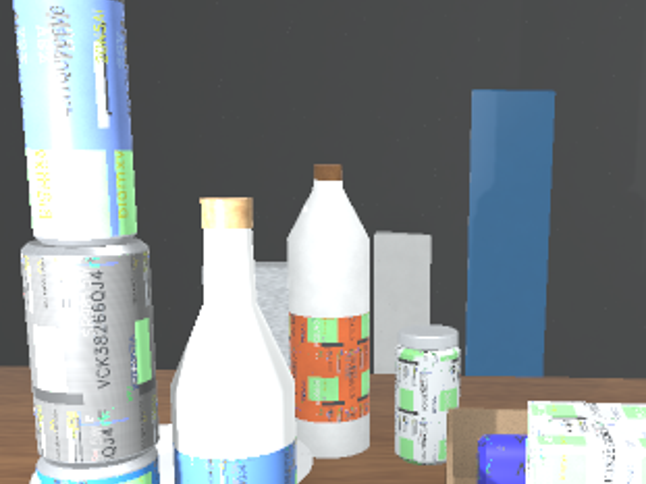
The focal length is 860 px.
- 3D dist the bottle at (329,320) to point (561,476): 519 millimetres
- point (387,397) camera depth: 1139 millimetres
- the bottle at (329,320) depth value: 904 millimetres
- shallower of point (518,387) and point (503,331): Point (518,387)
- point (561,476) camera range: 397 millimetres
- point (323,237) depth estimate: 898 millimetres
